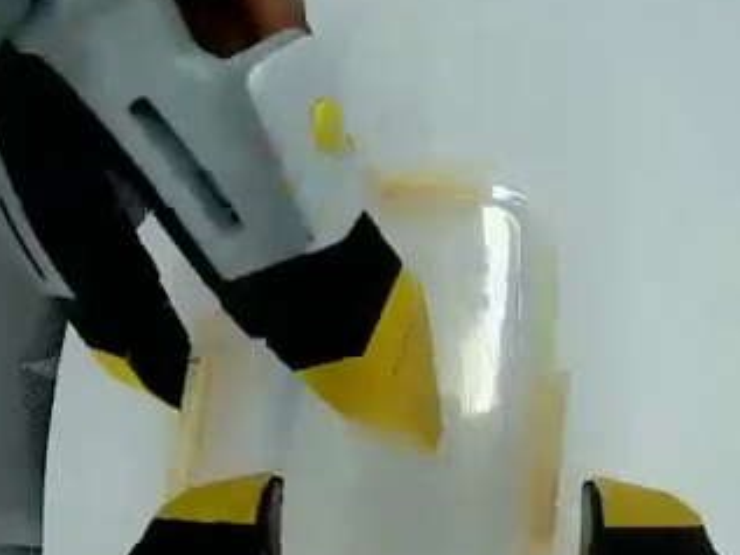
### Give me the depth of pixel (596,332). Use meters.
0.195 m or so.

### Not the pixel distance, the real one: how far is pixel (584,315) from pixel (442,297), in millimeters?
64 mm or so.

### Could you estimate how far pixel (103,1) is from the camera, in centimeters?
About 5.0 cm.

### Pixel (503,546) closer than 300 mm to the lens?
Yes

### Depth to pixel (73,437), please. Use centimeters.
Pixel (73,437) sits about 24.0 cm away.

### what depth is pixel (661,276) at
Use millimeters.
194 mm, roughly.

